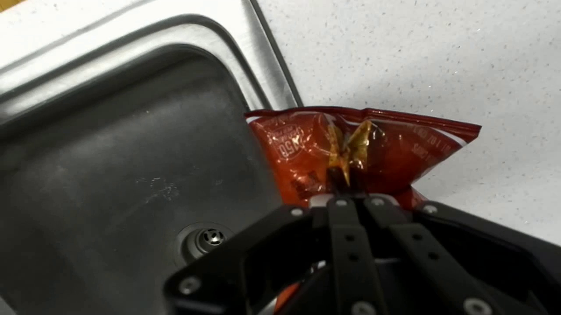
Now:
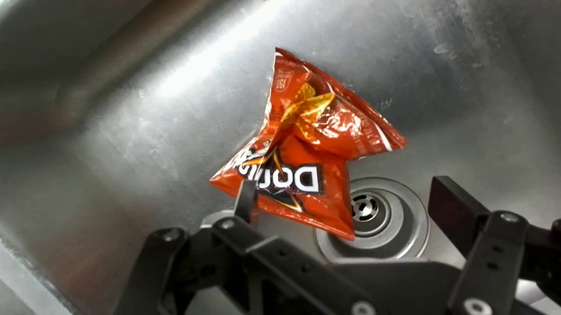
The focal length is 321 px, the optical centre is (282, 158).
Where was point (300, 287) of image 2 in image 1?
on the gripper
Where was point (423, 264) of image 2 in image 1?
on the gripper
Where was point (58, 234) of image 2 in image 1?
out of view
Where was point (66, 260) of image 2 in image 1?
out of view
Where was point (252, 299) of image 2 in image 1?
on the gripper
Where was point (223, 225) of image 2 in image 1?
on the gripper
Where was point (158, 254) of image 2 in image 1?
on the gripper
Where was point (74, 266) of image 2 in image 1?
out of view
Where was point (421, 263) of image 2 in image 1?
on the gripper
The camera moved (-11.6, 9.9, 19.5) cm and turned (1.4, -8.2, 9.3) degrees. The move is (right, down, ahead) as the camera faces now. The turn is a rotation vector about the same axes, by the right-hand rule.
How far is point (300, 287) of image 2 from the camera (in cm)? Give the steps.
Same point in image 1: it moves with the camera, so can't triangulate
Depth by eye ≈ 7.9 cm
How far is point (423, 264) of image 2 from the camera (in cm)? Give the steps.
Same point in image 1: it moves with the camera, so can't triangulate
Depth by eye ≈ 9.6 cm
